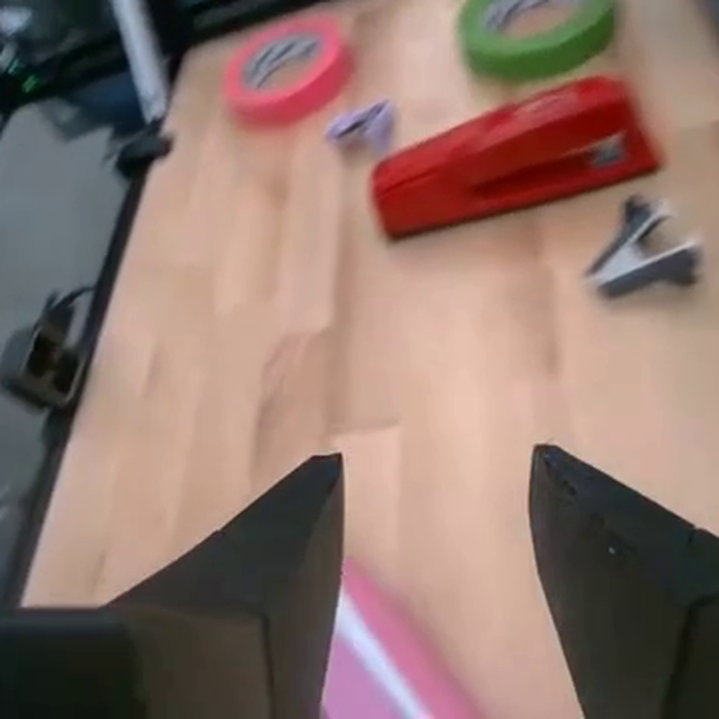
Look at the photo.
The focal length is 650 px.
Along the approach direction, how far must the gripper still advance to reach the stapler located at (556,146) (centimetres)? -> 31.1cm
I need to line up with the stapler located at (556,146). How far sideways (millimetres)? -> right 94mm
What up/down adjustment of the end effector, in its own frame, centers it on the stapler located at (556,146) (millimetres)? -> up 41mm
